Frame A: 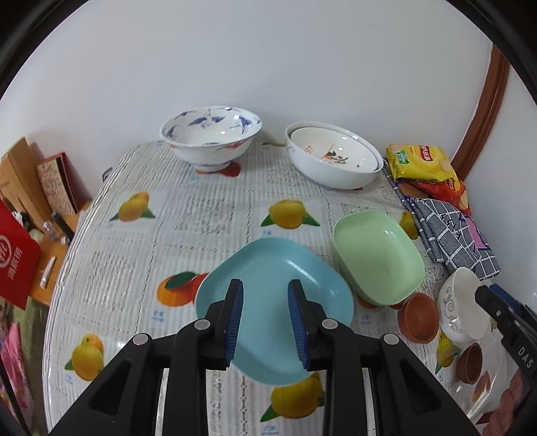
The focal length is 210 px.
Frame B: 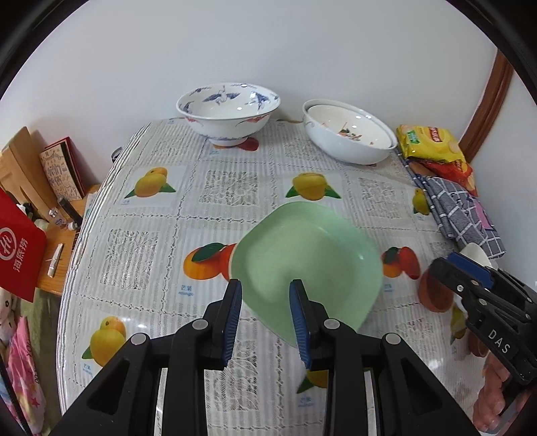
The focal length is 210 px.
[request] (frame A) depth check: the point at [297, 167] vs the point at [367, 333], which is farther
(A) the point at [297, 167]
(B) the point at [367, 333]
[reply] A
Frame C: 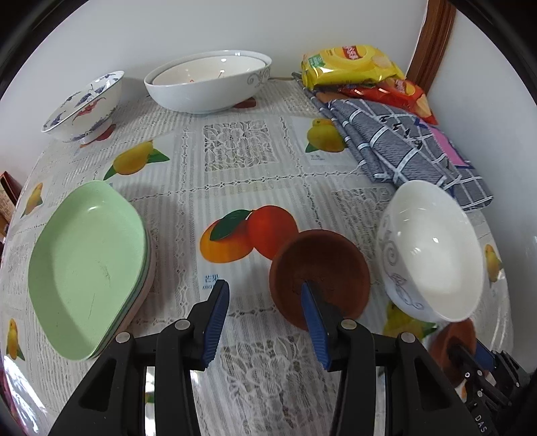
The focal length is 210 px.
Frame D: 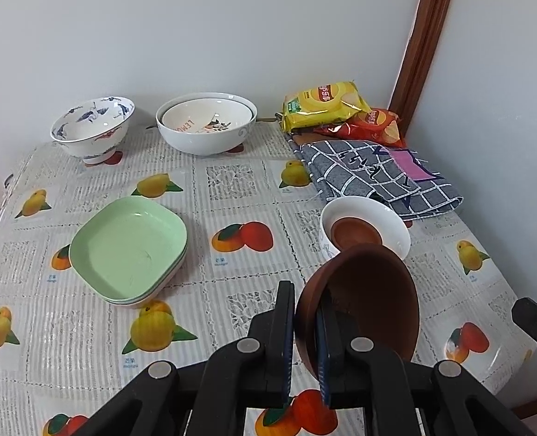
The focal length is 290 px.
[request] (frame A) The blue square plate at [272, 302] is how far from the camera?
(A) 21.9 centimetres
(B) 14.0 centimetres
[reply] A
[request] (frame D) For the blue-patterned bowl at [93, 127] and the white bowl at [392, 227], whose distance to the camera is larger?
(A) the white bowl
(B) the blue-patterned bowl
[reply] B
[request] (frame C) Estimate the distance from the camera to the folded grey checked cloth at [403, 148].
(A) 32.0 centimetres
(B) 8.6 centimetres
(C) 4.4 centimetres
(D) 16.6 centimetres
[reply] D
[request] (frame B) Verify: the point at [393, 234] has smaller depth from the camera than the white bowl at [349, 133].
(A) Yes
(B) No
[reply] A
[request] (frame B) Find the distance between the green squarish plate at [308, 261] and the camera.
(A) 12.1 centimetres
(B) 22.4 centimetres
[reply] B
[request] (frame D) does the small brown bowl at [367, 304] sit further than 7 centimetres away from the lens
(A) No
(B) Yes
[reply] B
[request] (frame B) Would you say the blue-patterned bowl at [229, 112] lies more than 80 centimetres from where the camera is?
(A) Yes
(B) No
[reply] B
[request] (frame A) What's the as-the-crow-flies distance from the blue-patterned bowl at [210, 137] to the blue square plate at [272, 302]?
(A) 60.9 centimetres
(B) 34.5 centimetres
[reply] B
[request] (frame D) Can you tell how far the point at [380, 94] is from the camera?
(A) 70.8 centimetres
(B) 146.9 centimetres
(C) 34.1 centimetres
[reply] A
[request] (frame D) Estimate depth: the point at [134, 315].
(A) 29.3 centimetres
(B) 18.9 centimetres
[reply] A
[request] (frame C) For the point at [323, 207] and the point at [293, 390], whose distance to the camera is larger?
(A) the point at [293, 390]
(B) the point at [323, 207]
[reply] B
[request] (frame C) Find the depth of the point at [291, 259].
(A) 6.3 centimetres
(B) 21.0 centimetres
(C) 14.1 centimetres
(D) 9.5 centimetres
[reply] C
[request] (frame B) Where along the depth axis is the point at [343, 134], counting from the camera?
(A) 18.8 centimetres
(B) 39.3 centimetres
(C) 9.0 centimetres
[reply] B
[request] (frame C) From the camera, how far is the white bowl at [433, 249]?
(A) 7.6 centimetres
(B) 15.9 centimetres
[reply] B
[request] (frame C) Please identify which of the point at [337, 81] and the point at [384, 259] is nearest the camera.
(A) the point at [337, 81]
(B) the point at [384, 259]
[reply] B
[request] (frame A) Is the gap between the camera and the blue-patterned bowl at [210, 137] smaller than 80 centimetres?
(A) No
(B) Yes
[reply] B
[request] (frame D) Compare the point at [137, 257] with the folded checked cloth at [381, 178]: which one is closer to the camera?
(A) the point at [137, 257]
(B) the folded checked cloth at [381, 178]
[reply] A
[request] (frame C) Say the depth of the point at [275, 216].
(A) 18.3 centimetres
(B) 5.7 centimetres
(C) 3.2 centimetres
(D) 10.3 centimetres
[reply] A
